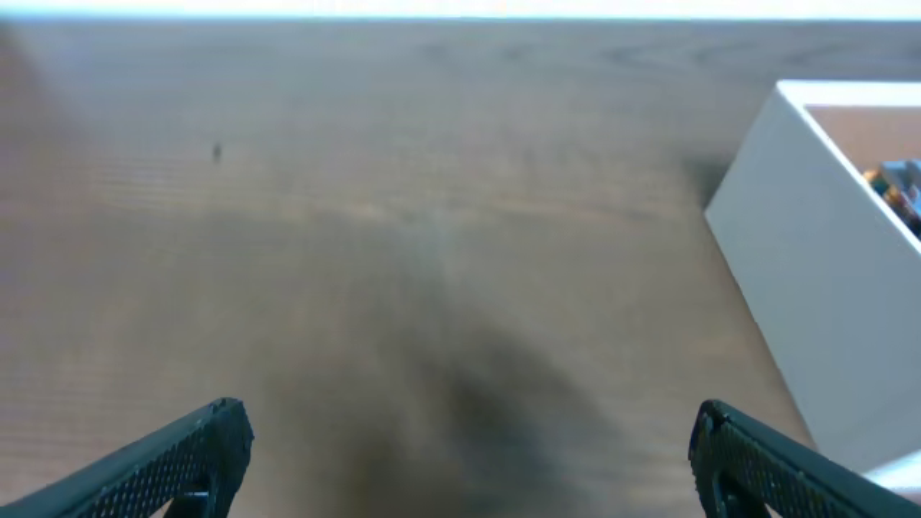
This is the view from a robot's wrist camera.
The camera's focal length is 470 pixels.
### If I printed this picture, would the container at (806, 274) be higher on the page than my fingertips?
Yes

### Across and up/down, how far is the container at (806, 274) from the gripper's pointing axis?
Right 17 centimeters; down 4 centimeters

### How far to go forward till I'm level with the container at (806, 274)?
Around 14 centimeters

